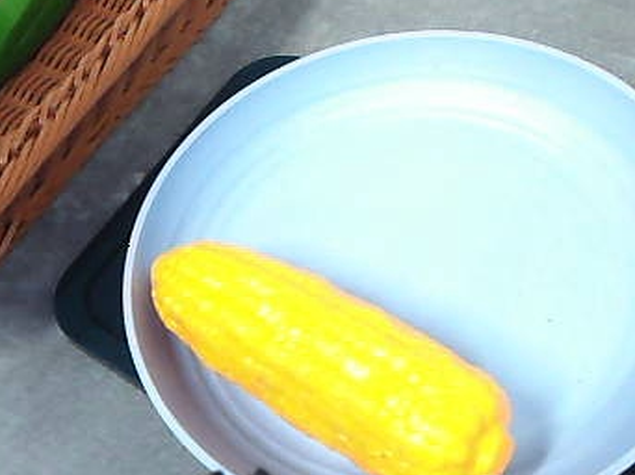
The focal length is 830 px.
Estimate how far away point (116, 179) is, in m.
0.371
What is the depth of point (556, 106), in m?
0.314
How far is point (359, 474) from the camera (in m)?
0.268
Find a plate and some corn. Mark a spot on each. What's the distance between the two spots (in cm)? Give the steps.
Plate: at (478, 184), depth ≈ 31.7 cm
Corn: at (346, 372), depth ≈ 24.3 cm
Difference in the image plane ≈ 8.7 cm
Depth difference = 31.7 - 24.3 = 7.4 cm
Total distance = √(difference in the image plane² + depth difference²) = √(8.7² + 7.4²) = 11.4 cm
